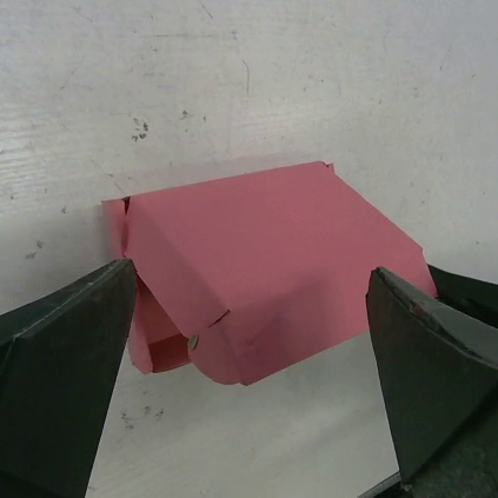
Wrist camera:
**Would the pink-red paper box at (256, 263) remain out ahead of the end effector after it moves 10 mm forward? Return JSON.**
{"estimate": true}

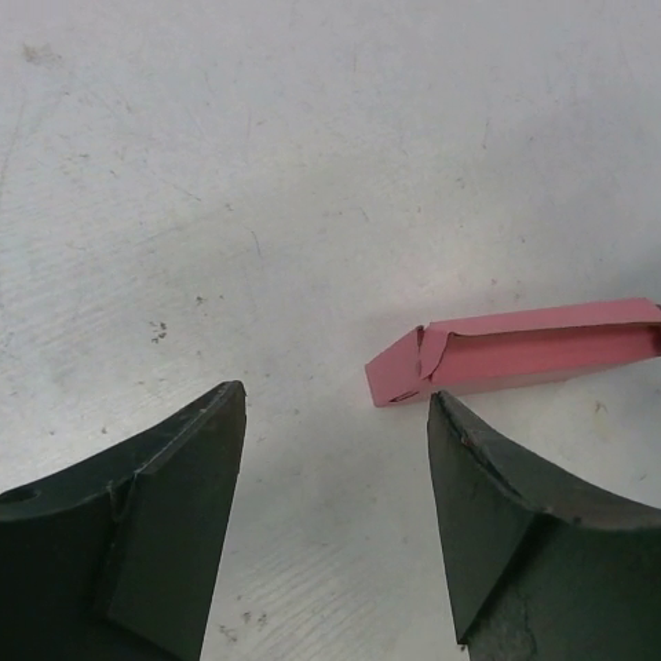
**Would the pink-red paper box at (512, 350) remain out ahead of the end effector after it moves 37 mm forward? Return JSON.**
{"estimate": true}

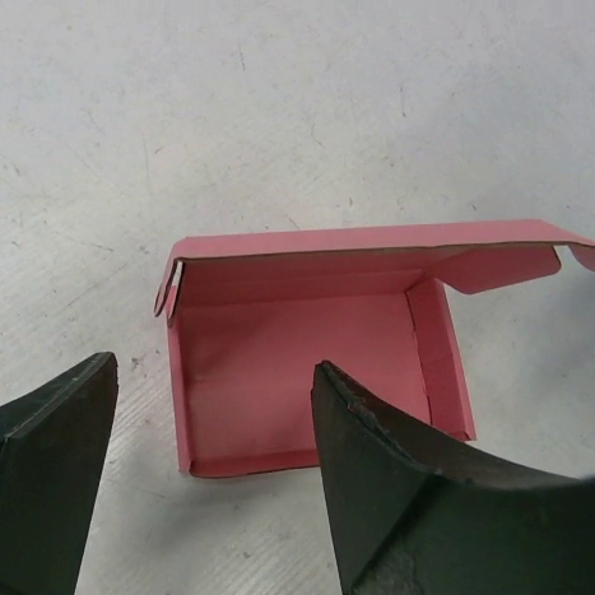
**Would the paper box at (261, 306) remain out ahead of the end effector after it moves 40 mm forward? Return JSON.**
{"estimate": true}

